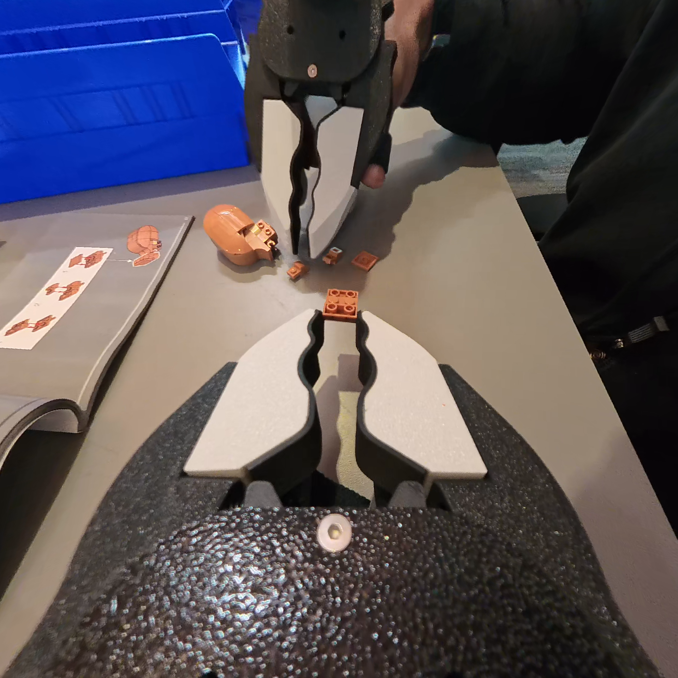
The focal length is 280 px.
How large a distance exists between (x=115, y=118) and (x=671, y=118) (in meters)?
0.40

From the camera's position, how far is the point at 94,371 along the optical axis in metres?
0.18

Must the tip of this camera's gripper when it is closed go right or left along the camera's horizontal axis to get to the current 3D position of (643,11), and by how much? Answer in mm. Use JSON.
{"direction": "right", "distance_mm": 236}

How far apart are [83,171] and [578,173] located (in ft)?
1.50

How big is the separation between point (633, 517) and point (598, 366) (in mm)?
92

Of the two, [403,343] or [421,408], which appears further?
[403,343]

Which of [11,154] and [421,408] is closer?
[421,408]

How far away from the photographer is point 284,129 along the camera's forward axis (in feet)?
0.59

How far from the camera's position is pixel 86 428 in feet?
0.55

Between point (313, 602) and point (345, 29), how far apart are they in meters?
0.24

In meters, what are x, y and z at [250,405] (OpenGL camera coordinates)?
(-0.024, -0.018, -0.078)

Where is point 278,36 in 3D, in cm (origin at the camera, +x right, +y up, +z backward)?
(-3.5, 17.4, -16.3)

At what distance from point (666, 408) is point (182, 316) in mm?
305

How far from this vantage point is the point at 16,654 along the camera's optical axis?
11.9 cm

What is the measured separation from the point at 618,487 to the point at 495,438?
0.14 meters

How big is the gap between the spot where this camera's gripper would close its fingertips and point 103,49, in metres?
0.27

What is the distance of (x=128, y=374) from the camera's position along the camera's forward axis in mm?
185

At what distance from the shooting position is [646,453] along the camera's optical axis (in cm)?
16.3

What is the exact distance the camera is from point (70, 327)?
199 millimetres

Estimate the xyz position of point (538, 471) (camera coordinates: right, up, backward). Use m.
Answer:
(0.044, -0.029, -0.063)

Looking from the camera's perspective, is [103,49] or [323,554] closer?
[323,554]

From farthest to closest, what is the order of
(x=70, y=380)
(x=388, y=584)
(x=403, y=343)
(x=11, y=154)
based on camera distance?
(x=11, y=154), (x=70, y=380), (x=403, y=343), (x=388, y=584)

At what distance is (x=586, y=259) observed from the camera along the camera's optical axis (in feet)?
0.69

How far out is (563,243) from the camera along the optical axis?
0.24 metres

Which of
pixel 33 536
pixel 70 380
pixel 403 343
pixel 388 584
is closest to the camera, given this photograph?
pixel 388 584

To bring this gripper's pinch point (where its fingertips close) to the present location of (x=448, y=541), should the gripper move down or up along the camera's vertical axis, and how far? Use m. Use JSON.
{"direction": "down", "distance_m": 0.045}

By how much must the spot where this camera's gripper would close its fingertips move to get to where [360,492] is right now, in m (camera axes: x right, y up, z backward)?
(0.012, -0.090, -0.005)
